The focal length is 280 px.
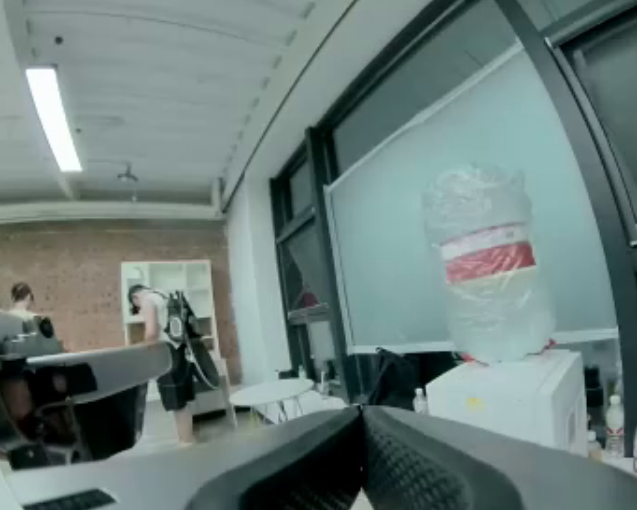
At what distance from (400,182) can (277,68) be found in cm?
151.1

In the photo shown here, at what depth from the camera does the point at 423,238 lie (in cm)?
150.4

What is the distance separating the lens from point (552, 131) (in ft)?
2.854

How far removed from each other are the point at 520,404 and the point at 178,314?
254.0 centimetres

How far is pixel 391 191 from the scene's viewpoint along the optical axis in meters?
1.721

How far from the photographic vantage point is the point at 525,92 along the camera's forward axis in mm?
951

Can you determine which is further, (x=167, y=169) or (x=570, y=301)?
(x=167, y=169)

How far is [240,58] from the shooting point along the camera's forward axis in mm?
2028

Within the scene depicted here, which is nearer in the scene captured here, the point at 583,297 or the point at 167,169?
the point at 583,297

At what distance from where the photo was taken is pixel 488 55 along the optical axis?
116.7 cm

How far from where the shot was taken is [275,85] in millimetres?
2252

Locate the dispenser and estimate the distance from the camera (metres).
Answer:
(510, 396), 0.445 metres

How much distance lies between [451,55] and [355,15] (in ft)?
2.174

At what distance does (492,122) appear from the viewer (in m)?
1.111

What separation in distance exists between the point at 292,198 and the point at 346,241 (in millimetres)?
1242

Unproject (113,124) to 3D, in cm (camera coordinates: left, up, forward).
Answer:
(203.5, 126.7, 238.8)

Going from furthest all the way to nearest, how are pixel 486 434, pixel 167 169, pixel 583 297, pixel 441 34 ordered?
pixel 167 169 → pixel 441 34 → pixel 583 297 → pixel 486 434

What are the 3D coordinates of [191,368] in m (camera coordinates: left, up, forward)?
(1.157, -1.000, 2.361)
